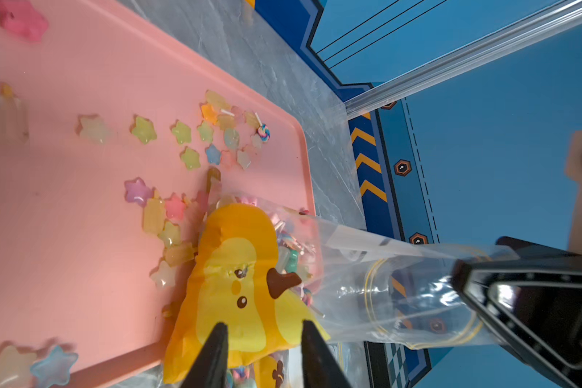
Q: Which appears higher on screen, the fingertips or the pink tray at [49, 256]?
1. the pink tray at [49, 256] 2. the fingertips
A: 1
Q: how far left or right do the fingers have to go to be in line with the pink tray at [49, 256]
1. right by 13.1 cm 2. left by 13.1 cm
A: 2
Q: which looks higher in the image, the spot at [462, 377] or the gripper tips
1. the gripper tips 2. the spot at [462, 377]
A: 1
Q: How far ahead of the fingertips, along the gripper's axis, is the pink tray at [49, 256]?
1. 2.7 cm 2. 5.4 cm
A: 2
